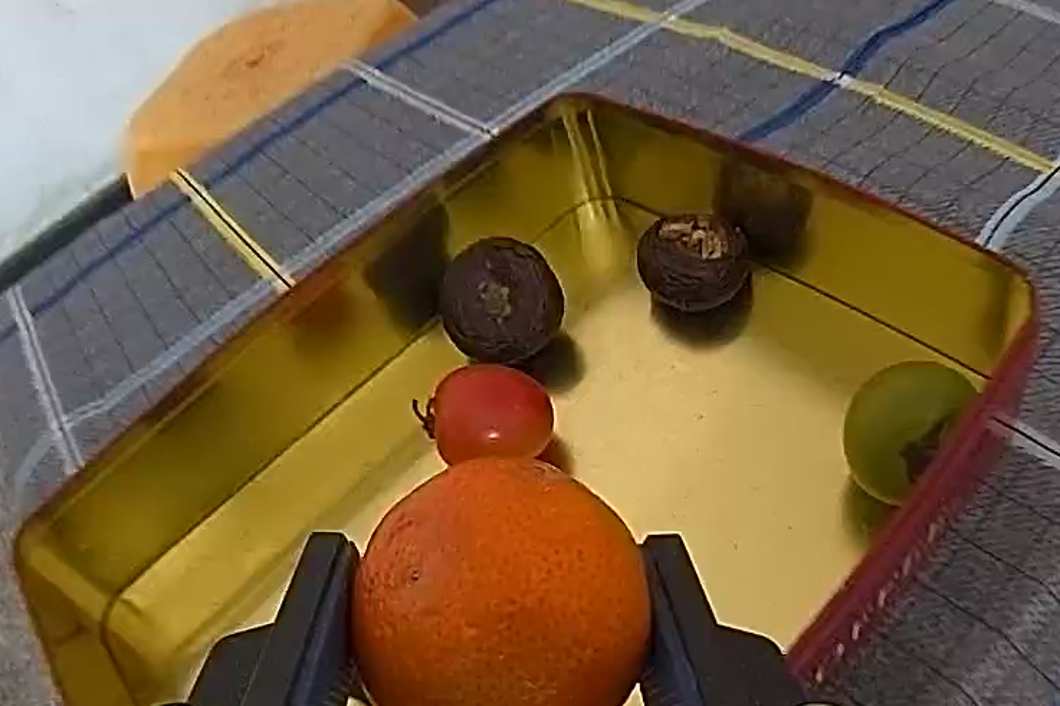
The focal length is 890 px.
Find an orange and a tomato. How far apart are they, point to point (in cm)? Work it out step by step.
Orange: pixel (502, 604), depth ≈ 9.8 cm
Tomato: pixel (486, 410), depth ≈ 23.7 cm
Difference in the image plane ≈ 1.1 cm
Depth difference = 23.7 − 9.8 = 13.9 cm
Distance = √(difference in the image plane² + depth difference²) = √(1.1² + 13.9²) = 13.9 cm
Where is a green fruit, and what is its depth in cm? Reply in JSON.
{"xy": [895, 423], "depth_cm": 19.2}
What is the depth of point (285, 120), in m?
0.442
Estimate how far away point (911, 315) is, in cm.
23.2
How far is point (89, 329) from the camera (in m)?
0.372
